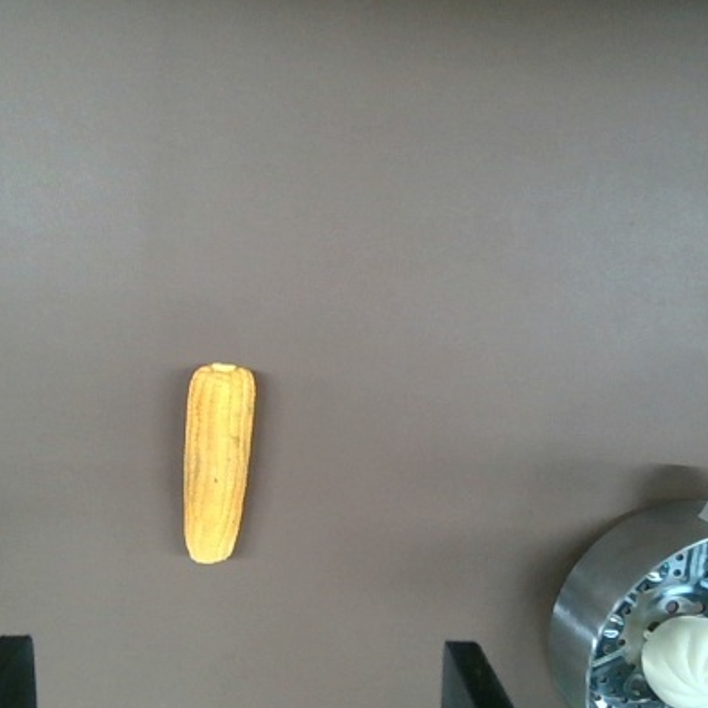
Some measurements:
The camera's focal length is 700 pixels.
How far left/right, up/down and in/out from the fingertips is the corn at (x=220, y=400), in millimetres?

38 mm to the left, 21 mm up and 358 mm forward.

